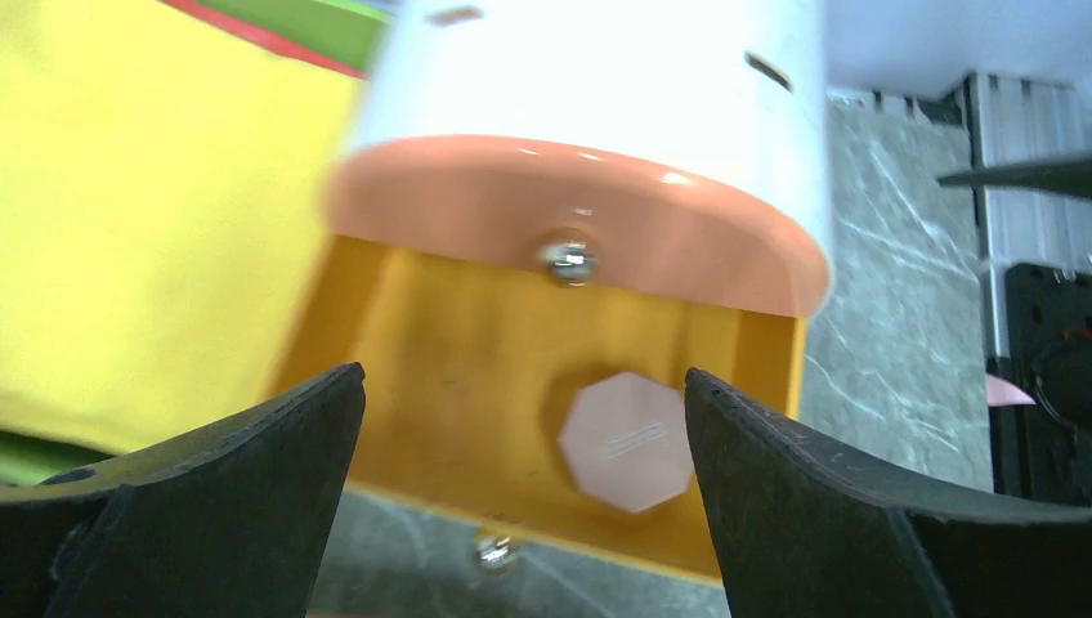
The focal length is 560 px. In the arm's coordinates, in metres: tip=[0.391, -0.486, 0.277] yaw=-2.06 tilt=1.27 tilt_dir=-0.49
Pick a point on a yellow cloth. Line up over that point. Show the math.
Yellow cloth: pixel (155, 206)
Where the gripper would land: (526, 453)
Offset right in the picture ≈ -0.231 m
Offset up in the picture ≈ 0.142 m
Picture right, in the arm's axes = (cos(yaw), sin(yaw)) = (cos(-2.06), sin(-2.06)) = (-0.470, -0.883)
Picture up, in the arm's axes = (-sin(yaw), cos(yaw)) = (0.883, -0.470)
Move = offset right * picture right + offset up * picture up = -0.231 * (-0.470, -0.883) + 0.142 * (0.883, -0.470) = (0.234, 0.137) m
Target = tip + move = (0.391, -0.486) + (0.234, 0.137) = (0.625, -0.349) m
Length of the move = sqrt(0.234^2 + 0.137^2) = 0.271 m
Already lined up (within 0.02 m)? 0.271 >= 0.02, so no
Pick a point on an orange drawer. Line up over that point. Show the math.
Orange drawer: pixel (438, 346)
Where the gripper would land: (526, 453)
Offset right in the picture ≈ -0.051 m
Offset up in the picture ≈ 0.057 m
Picture right, in the arm's axes = (cos(yaw), sin(yaw)) = (cos(-2.06), sin(-2.06)) = (-0.470, -0.883)
Picture up, in the arm's axes = (-sin(yaw), cos(yaw)) = (0.883, -0.470)
Move = offset right * picture right + offset up * picture up = -0.051 * (-0.470, -0.883) + 0.057 * (0.883, -0.470) = (0.074, 0.018) m
Target = tip + move = (0.391, -0.486) + (0.074, 0.018) = (0.465, -0.468) m
Length of the move = sqrt(0.074^2 + 0.018^2) = 0.076 m
Already lined up (within 0.02 m)? 0.076 >= 0.02, so no
